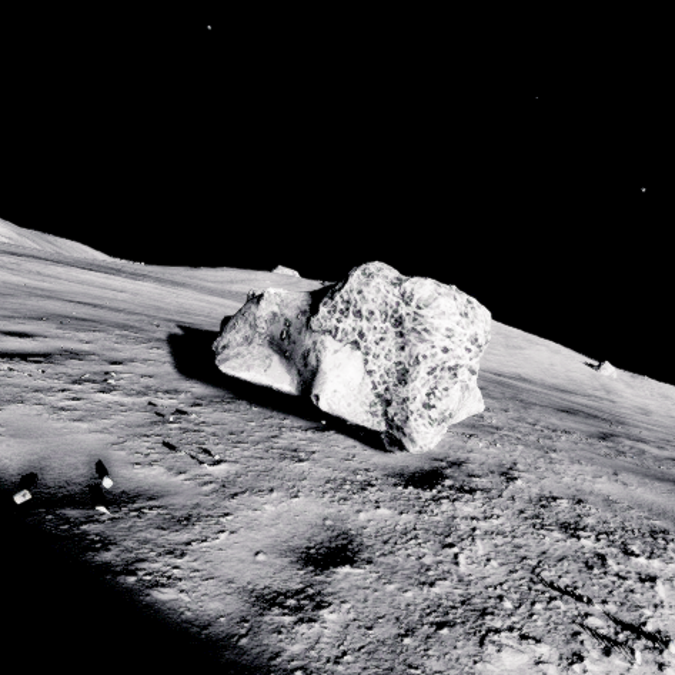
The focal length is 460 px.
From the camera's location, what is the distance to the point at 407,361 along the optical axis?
3.10 m

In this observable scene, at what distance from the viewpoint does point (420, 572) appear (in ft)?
6.60

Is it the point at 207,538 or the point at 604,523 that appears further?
the point at 604,523

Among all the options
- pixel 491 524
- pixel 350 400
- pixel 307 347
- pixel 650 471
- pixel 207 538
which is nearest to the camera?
pixel 207 538

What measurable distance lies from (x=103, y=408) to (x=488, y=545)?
9.80 feet

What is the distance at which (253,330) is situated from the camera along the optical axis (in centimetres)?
396

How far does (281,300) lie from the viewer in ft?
12.6

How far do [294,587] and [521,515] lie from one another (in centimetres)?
178

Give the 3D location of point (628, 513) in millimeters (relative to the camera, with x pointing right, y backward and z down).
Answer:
(2210, -3282, 1337)

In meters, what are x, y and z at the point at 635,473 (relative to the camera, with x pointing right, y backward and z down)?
(3.12, -4.56, 1.43)

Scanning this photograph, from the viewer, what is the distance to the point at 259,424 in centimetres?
383

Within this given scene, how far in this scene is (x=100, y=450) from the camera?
9.17 feet

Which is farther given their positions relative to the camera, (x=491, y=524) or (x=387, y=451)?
(x=387, y=451)

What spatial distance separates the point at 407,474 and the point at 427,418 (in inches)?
18.0

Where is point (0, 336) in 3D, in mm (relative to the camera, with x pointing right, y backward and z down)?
(-3737, -5234, 11)

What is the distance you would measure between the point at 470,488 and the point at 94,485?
2.39 metres

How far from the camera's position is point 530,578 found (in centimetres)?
213

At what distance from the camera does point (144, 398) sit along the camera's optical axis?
13.2 feet

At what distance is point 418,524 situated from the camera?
2.49 meters

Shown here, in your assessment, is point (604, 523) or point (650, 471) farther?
point (650, 471)

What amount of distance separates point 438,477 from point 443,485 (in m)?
0.16

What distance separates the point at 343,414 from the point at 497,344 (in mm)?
68258

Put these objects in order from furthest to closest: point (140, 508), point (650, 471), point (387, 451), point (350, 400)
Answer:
point (650, 471) → point (387, 451) → point (350, 400) → point (140, 508)
